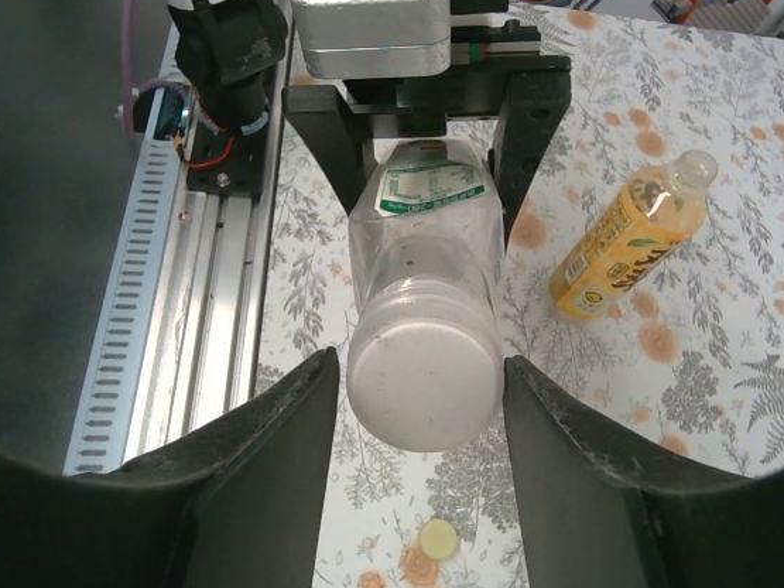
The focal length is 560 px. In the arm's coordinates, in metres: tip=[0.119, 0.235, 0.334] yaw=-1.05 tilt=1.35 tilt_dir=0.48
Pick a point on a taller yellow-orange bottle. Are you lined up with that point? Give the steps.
Taller yellow-orange bottle: pixel (627, 240)
Going straight down, the gripper lands at: (418, 366)
Offset right in the image ≈ 0.187 m
Offset up in the image ≈ 0.174 m
Image right, in the arm's axes = (cos(yaw), sin(yaw)) = (cos(-1.05), sin(-1.05)) = (0.498, -0.867)
Image up, in the arm's axes = (-sin(yaw), cos(yaw)) = (0.867, 0.498)
Move = offset right × image right + offset up × image up = 0.187 × (0.498, -0.867) + 0.174 × (0.867, 0.498) = (0.244, -0.075) m
Target = tip + move = (0.119, 0.235) + (0.244, -0.075) = (0.363, 0.160) m
Length of the move = √(0.244² + (-0.075)²) = 0.255 m
Lined up (within 0.02 m)? 0.255 ≥ 0.02, so no
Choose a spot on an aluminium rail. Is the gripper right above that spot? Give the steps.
Aluminium rail: pixel (154, 283)
Going straight down, the gripper lands at: (418, 366)
Offset right in the image ≈ -0.181 m
Offset up in the image ≈ 0.180 m
Image right, in the arm's axes = (cos(yaw), sin(yaw)) = (cos(-1.05), sin(-1.05)) = (0.498, -0.867)
Image up, in the arm's axes = (-sin(yaw), cos(yaw)) = (0.867, 0.498)
Move = offset right × image right + offset up × image up = -0.181 × (0.498, -0.867) + 0.180 × (0.867, 0.498) = (0.066, 0.247) m
Target = tip + move = (0.119, 0.235) + (0.066, 0.247) = (0.185, 0.482) m
Length of the move = √(0.066² + 0.247²) = 0.256 m
Lined up (within 0.02 m)? 0.256 ≥ 0.02, so no
